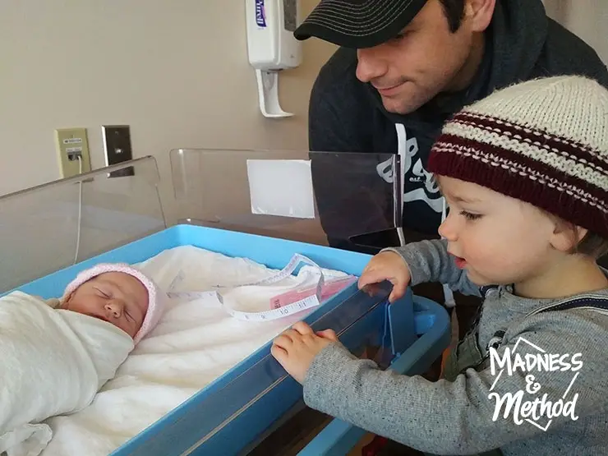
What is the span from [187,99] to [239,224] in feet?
1.12

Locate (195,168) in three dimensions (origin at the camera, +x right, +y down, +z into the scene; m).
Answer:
(-0.26, -0.14, 1.33)

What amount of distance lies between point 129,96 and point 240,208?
35 centimetres

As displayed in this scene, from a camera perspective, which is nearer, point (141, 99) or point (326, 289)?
point (326, 289)

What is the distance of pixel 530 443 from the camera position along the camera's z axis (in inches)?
28.2

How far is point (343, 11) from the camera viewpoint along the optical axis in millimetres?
927

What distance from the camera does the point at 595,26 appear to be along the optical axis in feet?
6.08

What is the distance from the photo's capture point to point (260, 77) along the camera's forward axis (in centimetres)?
158

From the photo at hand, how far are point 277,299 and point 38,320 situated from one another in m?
0.37

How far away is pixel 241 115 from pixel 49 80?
0.58 meters

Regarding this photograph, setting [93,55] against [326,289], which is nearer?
[326,289]

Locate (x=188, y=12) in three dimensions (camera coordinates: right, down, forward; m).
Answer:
(-0.28, -0.52, 1.36)

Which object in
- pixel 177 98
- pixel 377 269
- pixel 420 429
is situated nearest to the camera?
pixel 420 429

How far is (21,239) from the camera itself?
104 centimetres

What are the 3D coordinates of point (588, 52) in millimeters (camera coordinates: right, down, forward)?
(524, -322, 1030)

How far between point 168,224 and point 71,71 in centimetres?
42

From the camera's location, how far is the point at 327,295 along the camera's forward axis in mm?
932

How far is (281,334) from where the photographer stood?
2.26 ft

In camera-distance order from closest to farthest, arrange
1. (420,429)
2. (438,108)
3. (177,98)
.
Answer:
(420,429), (438,108), (177,98)

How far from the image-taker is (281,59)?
1.52 metres

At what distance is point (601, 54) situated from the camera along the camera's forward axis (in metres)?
1.85

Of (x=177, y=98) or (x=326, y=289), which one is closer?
(x=326, y=289)

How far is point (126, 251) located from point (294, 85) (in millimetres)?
847
